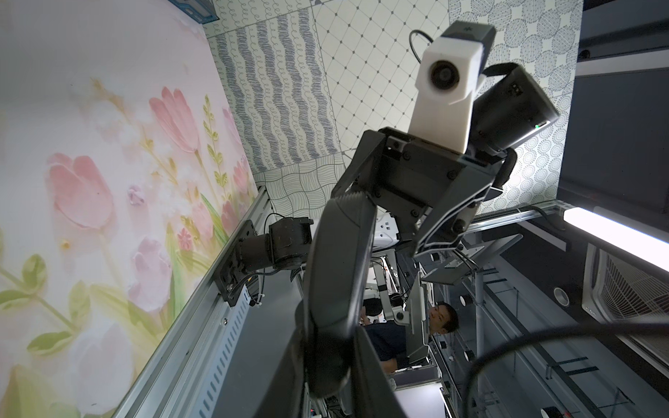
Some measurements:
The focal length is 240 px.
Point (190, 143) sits 40.9 cm from the camera.
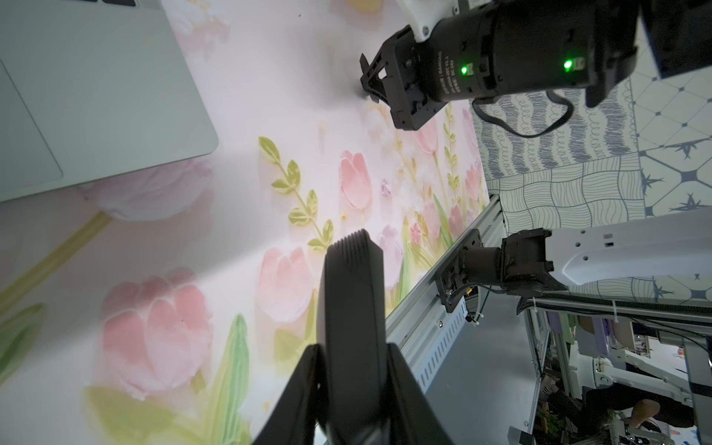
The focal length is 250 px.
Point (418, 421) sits 5.9 cm from the camera.
